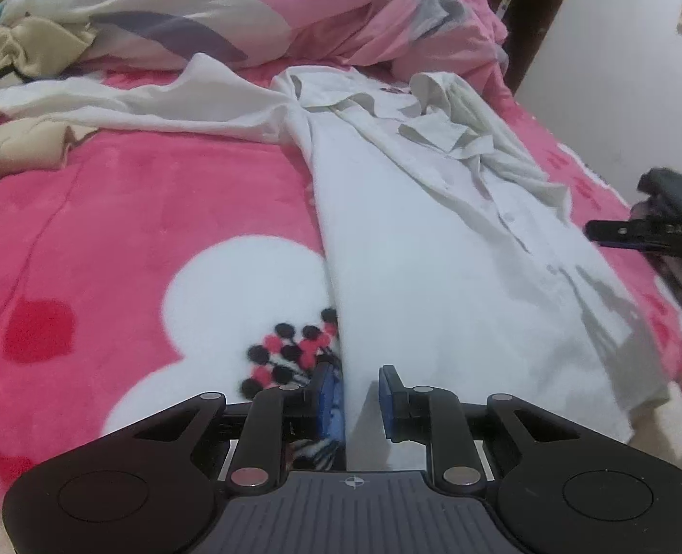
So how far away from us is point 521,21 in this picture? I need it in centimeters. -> 176.8cm
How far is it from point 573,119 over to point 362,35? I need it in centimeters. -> 146.2cm
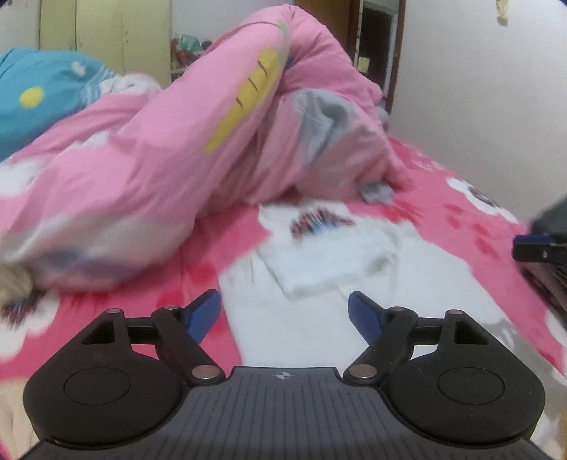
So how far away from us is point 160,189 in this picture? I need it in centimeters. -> 29.1cm
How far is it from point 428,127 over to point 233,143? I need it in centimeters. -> 159.4cm
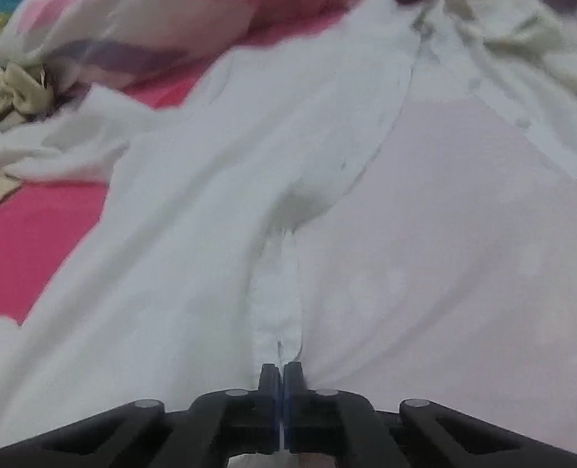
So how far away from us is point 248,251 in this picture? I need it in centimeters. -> 21.5cm
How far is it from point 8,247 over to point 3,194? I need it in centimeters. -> 11.5cm
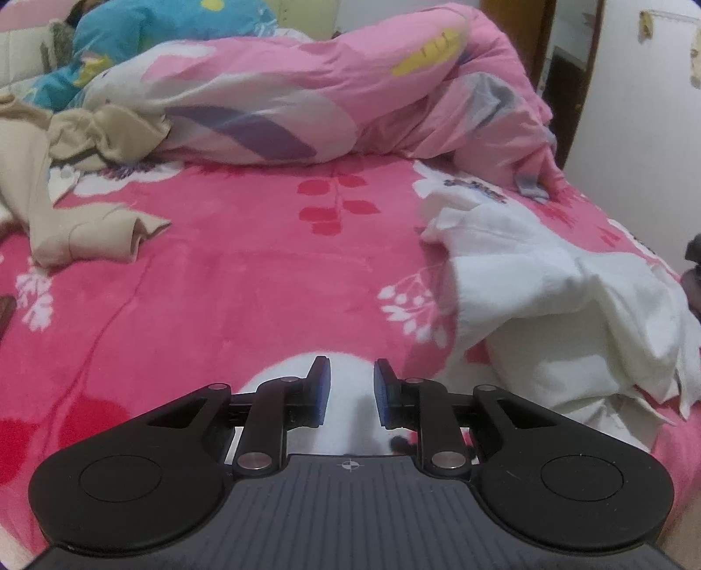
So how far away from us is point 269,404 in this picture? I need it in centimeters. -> 8.4cm
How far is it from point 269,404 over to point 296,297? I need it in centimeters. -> 15.1cm
